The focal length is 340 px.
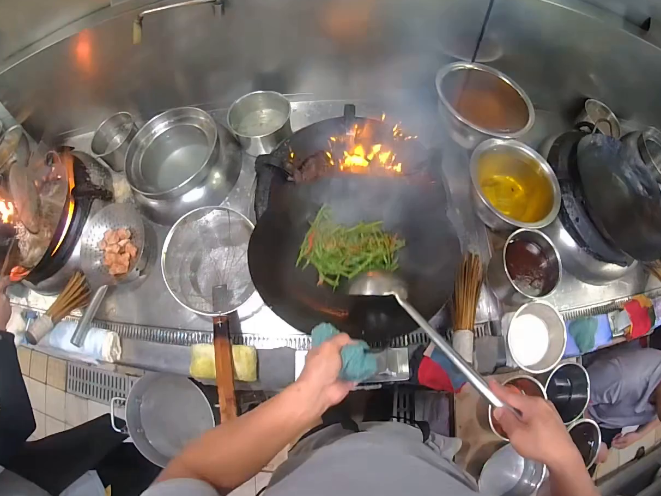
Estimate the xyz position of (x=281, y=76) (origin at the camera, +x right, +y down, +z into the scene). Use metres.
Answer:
(-0.175, -0.604, 1.066)

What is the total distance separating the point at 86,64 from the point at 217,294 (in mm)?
1427

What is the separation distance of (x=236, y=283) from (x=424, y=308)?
46.7cm

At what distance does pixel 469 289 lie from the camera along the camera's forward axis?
0.754 m

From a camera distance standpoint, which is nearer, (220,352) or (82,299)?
(220,352)

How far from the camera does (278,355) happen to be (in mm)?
744

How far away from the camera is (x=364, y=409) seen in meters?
1.308

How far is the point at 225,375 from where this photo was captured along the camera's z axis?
2.184ft

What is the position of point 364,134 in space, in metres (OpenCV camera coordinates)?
(0.085, -0.280, 0.796)

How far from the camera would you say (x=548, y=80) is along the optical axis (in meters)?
0.996

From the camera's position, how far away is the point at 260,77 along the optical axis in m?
1.076

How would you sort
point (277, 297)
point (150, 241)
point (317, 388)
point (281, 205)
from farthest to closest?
point (150, 241) → point (281, 205) → point (277, 297) → point (317, 388)

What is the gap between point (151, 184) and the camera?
958 mm

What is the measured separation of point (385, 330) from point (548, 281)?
426mm

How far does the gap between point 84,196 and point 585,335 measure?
1.505 metres

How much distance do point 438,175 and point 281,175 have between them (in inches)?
15.93

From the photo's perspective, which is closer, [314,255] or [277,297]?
[277,297]

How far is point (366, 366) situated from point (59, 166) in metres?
1.129

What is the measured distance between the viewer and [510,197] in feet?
2.654

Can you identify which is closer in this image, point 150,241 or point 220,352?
point 220,352

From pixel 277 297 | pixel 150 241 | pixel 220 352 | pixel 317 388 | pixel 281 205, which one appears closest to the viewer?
pixel 317 388

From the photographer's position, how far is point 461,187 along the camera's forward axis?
3.113 feet

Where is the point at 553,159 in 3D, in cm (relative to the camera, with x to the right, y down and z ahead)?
(68.5, -25.8, 83.5)
